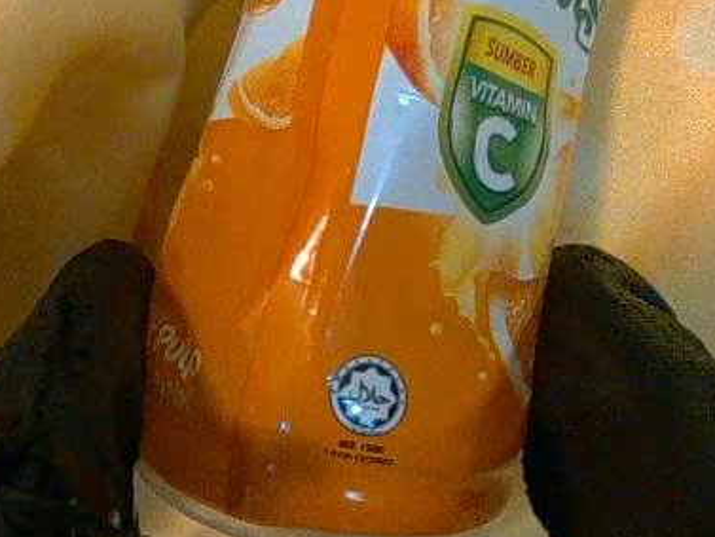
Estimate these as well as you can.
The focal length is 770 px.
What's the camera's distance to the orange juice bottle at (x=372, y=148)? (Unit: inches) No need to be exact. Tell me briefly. Around 3 inches.
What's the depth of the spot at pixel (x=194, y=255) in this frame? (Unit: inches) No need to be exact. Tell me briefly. Depth: 3 inches.
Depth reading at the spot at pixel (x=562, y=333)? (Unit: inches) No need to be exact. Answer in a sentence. The spot at pixel (x=562, y=333) sits about 3 inches away.
